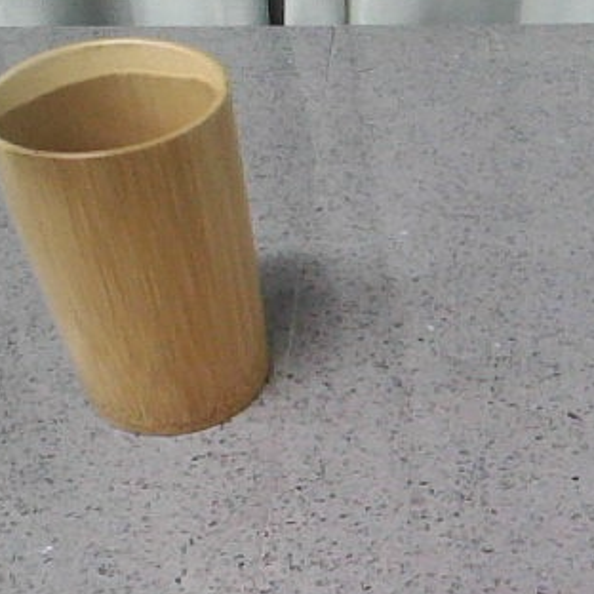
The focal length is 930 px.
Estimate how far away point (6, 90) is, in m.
0.325
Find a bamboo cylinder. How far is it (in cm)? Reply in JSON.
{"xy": [164, 179], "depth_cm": 30.1}
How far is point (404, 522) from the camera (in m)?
0.352
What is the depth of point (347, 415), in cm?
39.0
